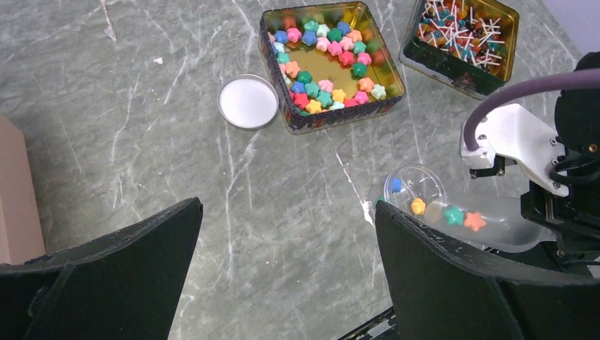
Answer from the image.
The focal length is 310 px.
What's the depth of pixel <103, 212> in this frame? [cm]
36 cm
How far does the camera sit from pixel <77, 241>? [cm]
34 cm
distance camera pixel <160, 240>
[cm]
11 cm
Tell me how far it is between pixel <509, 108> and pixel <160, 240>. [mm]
249 mm
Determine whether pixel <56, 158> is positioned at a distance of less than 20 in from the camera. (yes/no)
yes
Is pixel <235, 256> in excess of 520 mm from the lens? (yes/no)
no
